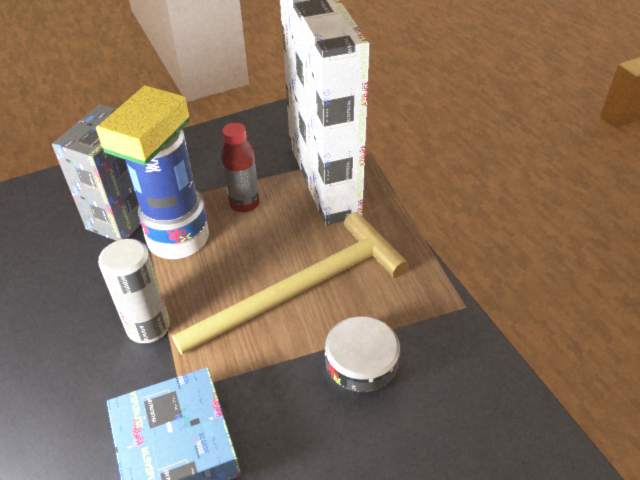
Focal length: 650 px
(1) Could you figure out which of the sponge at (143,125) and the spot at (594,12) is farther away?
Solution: The spot at (594,12).
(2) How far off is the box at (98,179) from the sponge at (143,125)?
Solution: 13.3 centimeters.
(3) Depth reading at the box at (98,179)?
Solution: 81.4 centimeters.
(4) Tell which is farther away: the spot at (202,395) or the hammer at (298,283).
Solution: The hammer at (298,283).
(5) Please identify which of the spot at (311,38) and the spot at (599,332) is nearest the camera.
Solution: The spot at (311,38).
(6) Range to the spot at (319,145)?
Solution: 83.0 centimeters.
